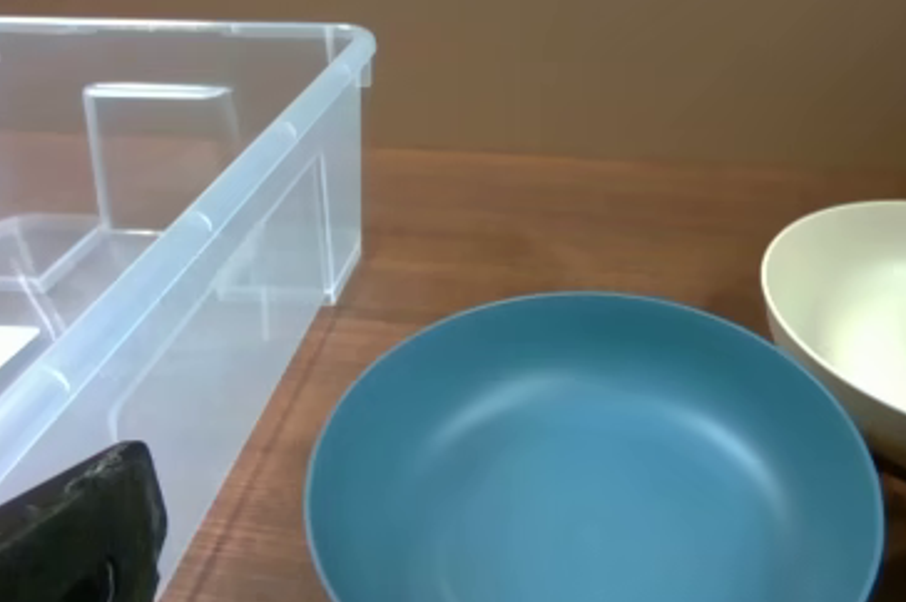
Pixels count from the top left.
Which direction and how far sideways to align the fingertips with the blue bowl near (593,476)? No need to be exact.
Right 9 millimeters
Compute the depth of the blue bowl near (593,476) in camera coordinates. No need to be exact.
About 329 millimeters
